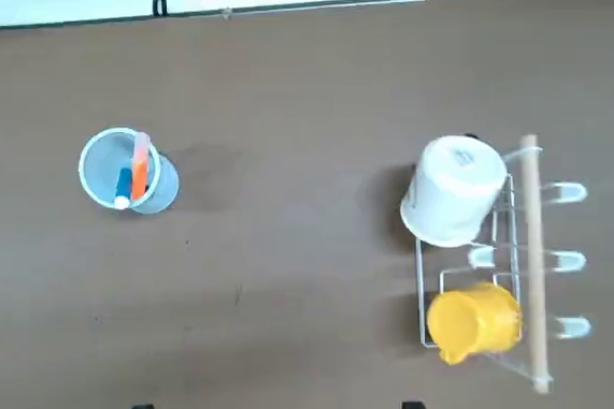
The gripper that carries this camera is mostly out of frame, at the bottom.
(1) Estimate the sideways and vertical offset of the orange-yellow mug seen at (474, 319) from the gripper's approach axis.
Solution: The sideways and vertical offset from the gripper's axis to the orange-yellow mug seen at (474, 319) is 0.174 m right and 0.034 m down.
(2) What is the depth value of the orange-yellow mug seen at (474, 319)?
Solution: The orange-yellow mug seen at (474, 319) sits about 0.410 m away.
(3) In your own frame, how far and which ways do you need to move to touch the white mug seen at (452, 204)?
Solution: It's 0.155 m right, 0.079 m up and 0.274 m forward.
